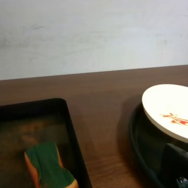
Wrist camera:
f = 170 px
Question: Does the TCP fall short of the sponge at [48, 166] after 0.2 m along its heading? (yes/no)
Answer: No.

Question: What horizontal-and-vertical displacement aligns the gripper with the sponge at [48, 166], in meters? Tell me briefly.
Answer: I'd say 0.046 m left and 0.133 m down.

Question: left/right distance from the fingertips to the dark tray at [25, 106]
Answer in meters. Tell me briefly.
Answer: I'd say 0.125 m left.

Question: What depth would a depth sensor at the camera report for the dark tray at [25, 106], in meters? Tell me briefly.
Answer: That's 0.386 m.

